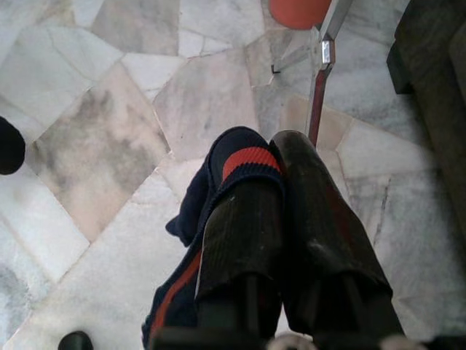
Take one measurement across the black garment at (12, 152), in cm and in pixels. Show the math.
Real size: about 11.6 cm
Endpoints: (12, 125), (12, 173)
Apparent size = 173 - 125 = 48 px
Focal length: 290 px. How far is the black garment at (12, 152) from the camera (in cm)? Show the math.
Distance from the camera = focal length * real size / apparent size = 290 * 11.6 / 48 = 70.1 cm
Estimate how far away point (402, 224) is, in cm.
71.6
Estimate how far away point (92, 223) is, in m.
0.70
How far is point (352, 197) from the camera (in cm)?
73.7
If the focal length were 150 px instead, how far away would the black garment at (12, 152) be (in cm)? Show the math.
Distance from the camera = focal length * real size / apparent size = 150 * 11.6 / 48 = 36.2 cm
